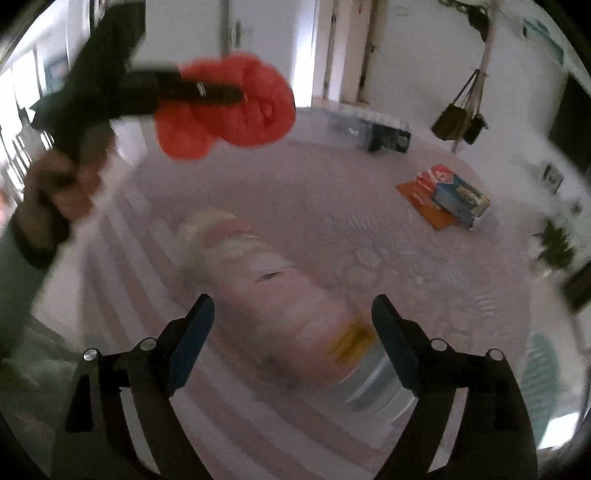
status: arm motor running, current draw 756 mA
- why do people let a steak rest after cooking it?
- so it keeps more of its juices
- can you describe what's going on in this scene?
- a gripper is over a table with a pale patterned cloth, and a blurry pinkish cylinder lies between its jaws. on the left a hand holds a black tool with something bright red-orange at its end. a small colorful packet sits further back, and bags hang in the background.
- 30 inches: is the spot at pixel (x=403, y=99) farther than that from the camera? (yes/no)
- yes
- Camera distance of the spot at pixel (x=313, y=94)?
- It's about 110.5 inches away.
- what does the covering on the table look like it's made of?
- fabric, or something like it
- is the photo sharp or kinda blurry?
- pretty blurry
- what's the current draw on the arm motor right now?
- 756 mA
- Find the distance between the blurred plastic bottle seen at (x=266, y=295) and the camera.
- Maybe 6.2 inches.
